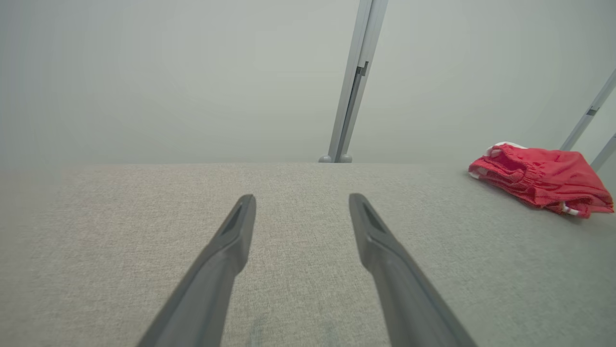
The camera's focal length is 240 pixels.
<question>How far into the scene is the spot at pixel [435, 175], counting from the camera? A rough figure will do.</question>
<answer>approximately 39 cm</answer>
<question>Can you tell me whether the metal post at [354, 82] or the spot at pixel [508, 75] is closer to the camera?</question>
<answer>the metal post at [354, 82]</answer>
<question>From where this photo was taken, how far away is the spot at pixel [193, 191]? A rough figure will do.</question>
<answer>approximately 27 cm</answer>
<question>Looking from the camera, how much further away is the spot at pixel [176, 229] than the spot at pixel [217, 303]? A rough figure will do.</question>
<answer>approximately 15 cm</answer>
<question>Depth estimate for the spot at pixel [398, 78], please. A rough figure will do.</question>
<answer>approximately 62 cm</answer>
